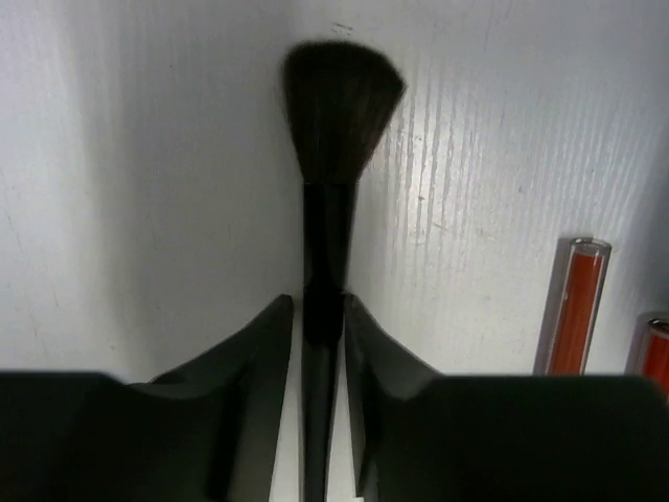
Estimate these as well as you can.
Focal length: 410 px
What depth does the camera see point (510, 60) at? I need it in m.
0.123 m.
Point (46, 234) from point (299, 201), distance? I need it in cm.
8.5 cm.
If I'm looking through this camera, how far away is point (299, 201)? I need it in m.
0.135 m.
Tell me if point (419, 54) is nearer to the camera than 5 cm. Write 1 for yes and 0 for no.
0
